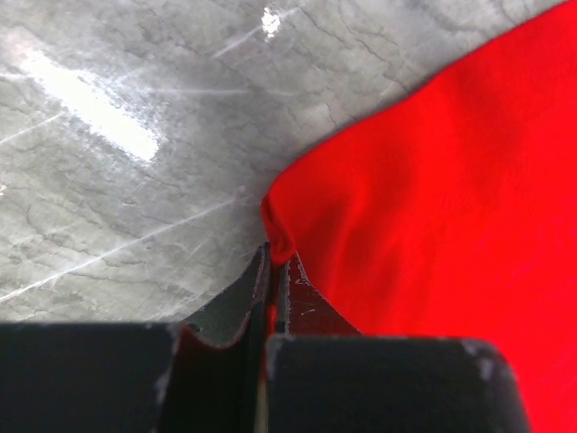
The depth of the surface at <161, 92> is 12.9 cm.
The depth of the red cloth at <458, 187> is 16.6 cm.
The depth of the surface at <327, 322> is 8.1 cm.
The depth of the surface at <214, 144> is 14.0 cm.
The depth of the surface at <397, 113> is 14.5 cm.
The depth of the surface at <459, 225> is 17.5 cm.
